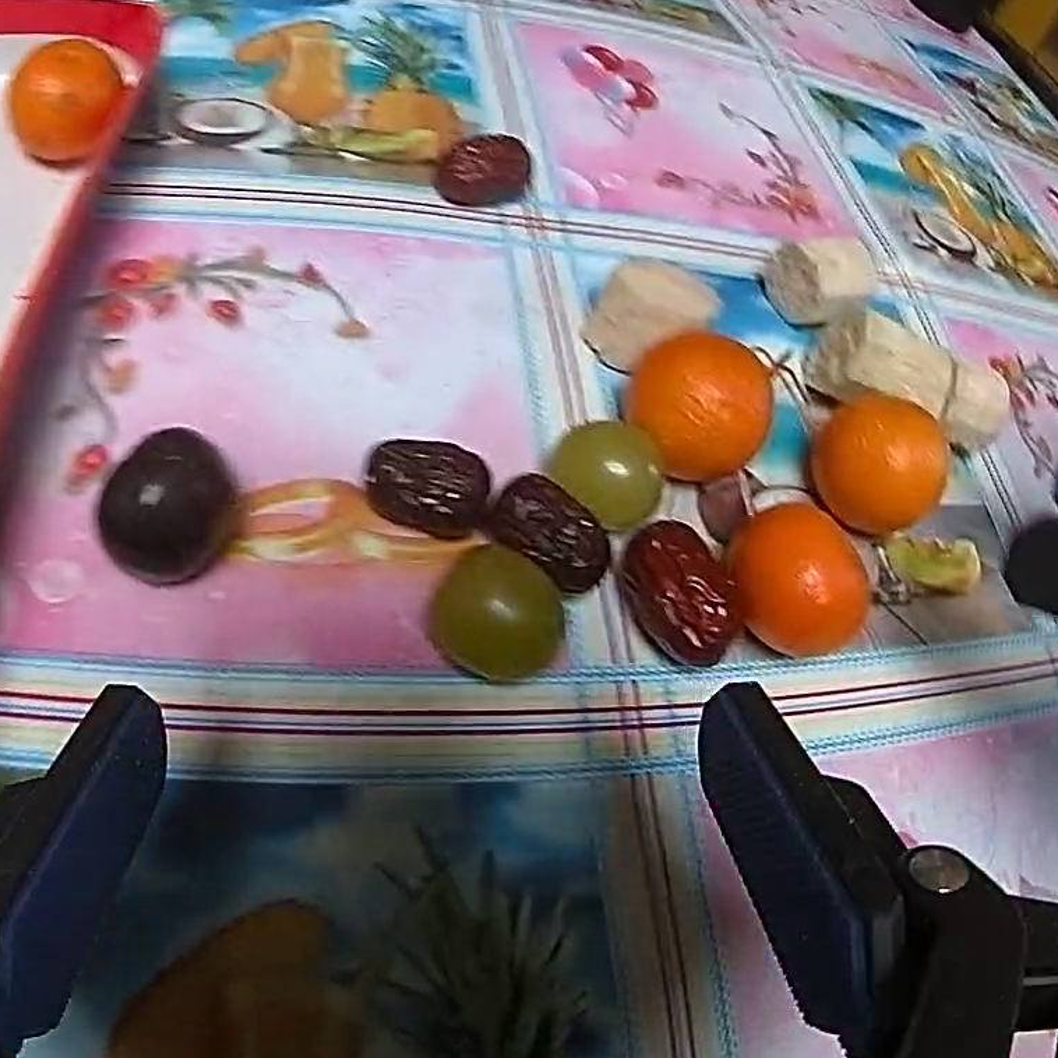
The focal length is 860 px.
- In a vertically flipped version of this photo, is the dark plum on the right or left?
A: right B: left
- B
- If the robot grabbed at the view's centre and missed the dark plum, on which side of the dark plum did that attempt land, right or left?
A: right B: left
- A
